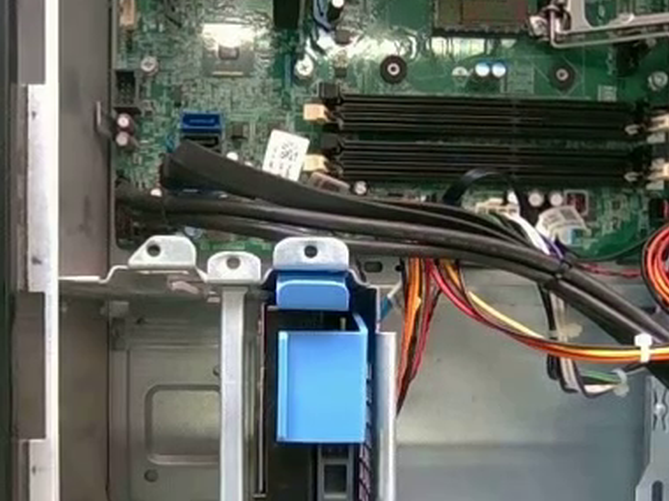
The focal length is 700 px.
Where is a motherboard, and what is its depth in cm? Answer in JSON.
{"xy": [370, 50], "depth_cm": 30.1}
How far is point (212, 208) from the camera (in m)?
0.240
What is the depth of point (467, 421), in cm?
32.7
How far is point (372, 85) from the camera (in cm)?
30.2
